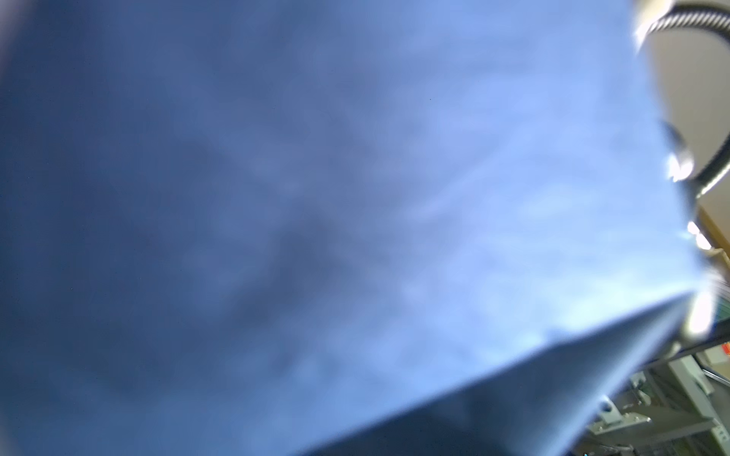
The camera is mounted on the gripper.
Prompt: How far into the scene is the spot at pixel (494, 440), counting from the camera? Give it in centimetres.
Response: approximately 5.0 centimetres

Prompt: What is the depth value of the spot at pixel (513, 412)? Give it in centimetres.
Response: approximately 4.8 centimetres

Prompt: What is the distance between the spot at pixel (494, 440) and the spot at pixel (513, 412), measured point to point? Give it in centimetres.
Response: approximately 0.7 centimetres

